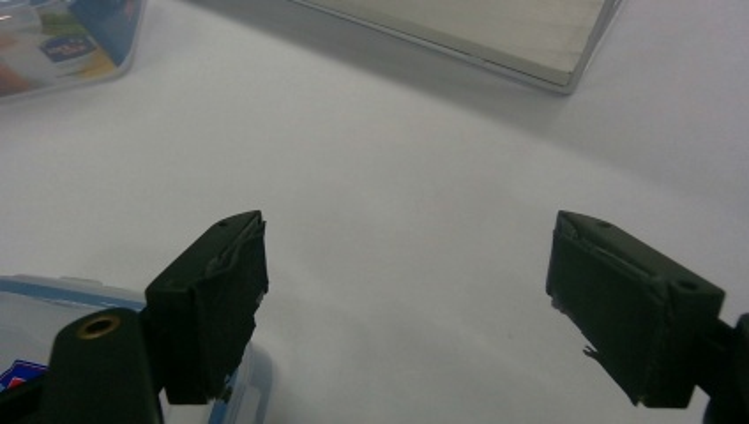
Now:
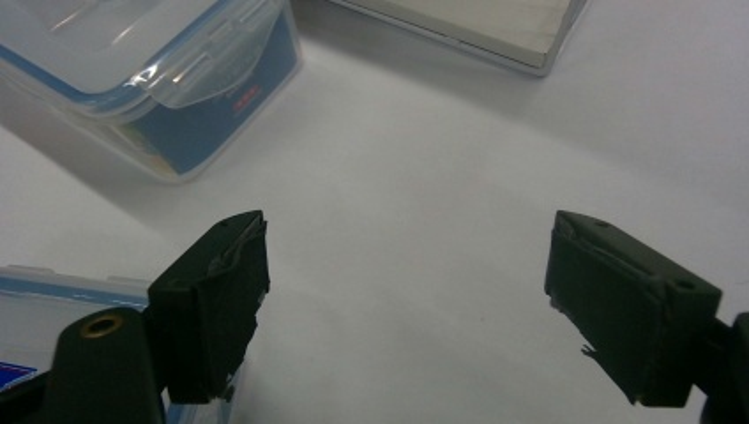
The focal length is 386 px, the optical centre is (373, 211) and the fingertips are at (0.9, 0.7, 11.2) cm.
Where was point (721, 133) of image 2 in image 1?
out of view
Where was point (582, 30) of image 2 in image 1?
[607, 48]
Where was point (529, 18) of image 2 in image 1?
[553, 37]
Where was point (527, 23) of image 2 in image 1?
[552, 42]
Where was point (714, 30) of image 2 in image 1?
[746, 46]
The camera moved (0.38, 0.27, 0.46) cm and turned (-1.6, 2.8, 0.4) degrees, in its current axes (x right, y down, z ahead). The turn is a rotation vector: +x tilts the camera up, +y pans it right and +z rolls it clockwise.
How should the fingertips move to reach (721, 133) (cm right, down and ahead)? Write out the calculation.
In image 1: out of view, so can't triangulate
Depth ≈ 19.6 cm
Right of the camera ≈ 17.9 cm
Down from the camera ≈ -4.0 cm
Offset = (right, down, depth) − fingertips = (17.9, -4.0, 19.6) − (0.9, 0.7, 11.2) = (17.0, -4.7, 8.4) cm
Between the fingers? no
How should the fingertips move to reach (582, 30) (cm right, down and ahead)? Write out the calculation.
In image 1: (607, 48)
Lens distortion: small
Without the rotation = (607, 48) rotated by (1.6, -2.8, -0.4) degrees = (583, 38)
Disparity in y = 38 − 30 = 8 px, too small to triangulate
Depth ≈ 23.7 cm
Right of the camera = (x − centre x) × depth ÷ focal length = (582 − 373) × 23.7 ÷ 386 = 12.8 cm
Down from the camera = (y − centre y) × depth ÷ focal length = (30 − 211) × 23.7 ÷ 386 = -11.1 cm
Offset = (right, down, depth) − fingertips = (12.8, -11.1, 23.7) − (0.9, 0.7, 11.2) = (11.9, -11.8, 12.5) cm
Between the fingers? no
